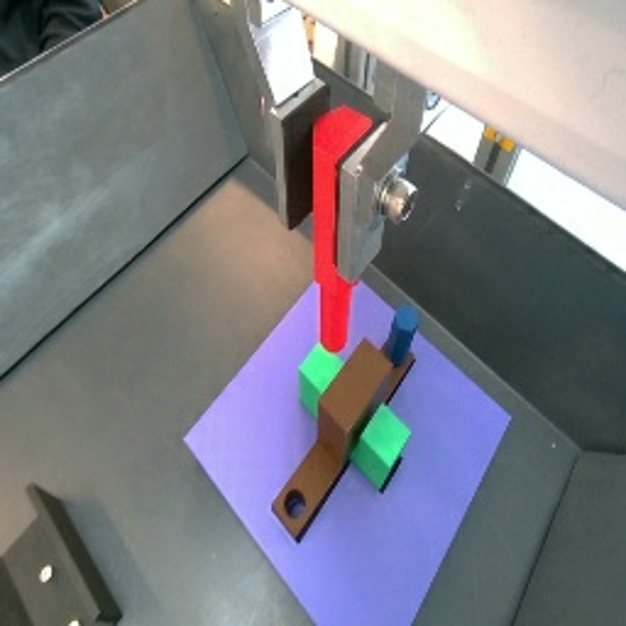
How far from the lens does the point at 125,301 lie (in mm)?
498

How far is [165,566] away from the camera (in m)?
0.371

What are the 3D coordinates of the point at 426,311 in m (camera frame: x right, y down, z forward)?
(0.154, -0.001, 0.487)

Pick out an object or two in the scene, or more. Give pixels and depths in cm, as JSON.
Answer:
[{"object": "board", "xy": [341, 424], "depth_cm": 29.1}, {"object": "purple slab", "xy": [443, 453], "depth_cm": 36.0}, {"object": "blue peg", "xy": [399, 331], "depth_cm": 34.5}]

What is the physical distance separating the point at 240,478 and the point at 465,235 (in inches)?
11.23

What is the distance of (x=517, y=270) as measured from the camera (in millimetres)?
365

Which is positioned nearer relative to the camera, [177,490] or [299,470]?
[299,470]

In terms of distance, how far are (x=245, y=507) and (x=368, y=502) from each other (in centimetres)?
11.0

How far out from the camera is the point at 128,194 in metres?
0.517

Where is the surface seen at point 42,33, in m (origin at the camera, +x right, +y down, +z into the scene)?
(-0.503, -0.401, 0.723)

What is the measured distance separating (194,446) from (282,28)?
1.022 feet

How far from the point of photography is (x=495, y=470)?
16.00 inches

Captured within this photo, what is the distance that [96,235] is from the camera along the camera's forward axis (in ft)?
1.636

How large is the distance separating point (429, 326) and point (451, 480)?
0.168 meters

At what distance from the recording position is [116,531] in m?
0.384

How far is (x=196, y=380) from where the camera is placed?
1.482ft

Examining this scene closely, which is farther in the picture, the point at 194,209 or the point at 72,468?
the point at 194,209

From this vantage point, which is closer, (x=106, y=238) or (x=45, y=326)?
(x=45, y=326)
